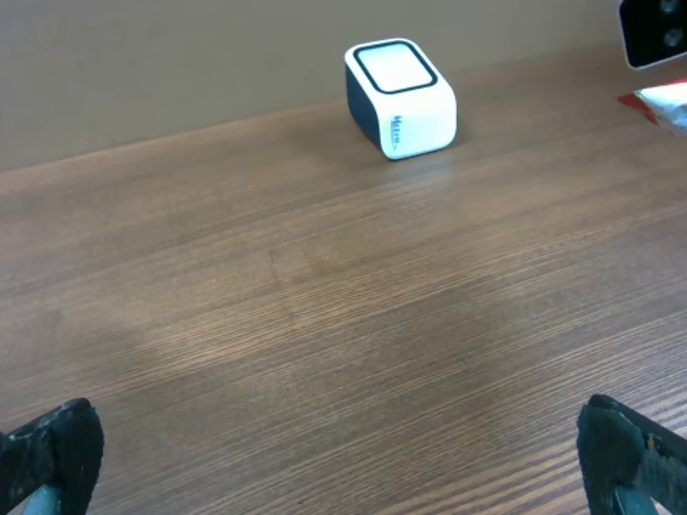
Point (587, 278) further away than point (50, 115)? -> No.
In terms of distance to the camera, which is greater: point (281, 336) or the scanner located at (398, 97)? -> the scanner located at (398, 97)
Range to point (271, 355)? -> I'd say 30.4cm.
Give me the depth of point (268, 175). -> Roughly 48.8cm from the viewpoint.
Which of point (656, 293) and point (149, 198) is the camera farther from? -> The farther one is point (149, 198).
